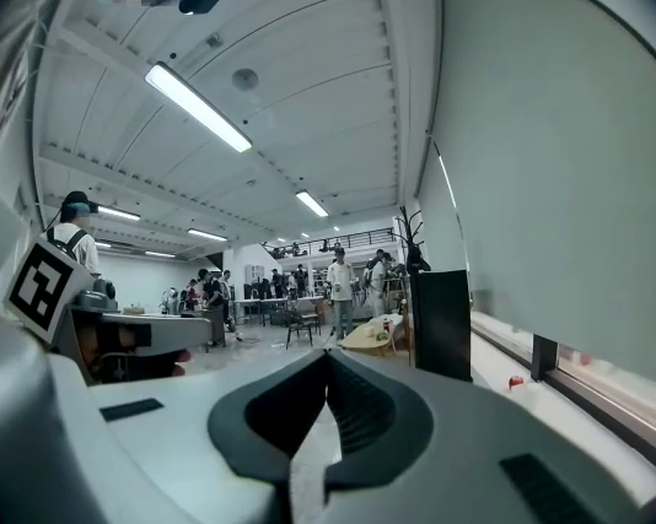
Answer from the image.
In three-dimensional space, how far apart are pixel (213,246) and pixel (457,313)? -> About 18.1 feet.
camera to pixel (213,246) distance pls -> About 15.5 feet.
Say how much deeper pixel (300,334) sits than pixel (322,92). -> About 7.8 feet.
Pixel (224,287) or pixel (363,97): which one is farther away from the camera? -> Pixel (224,287).
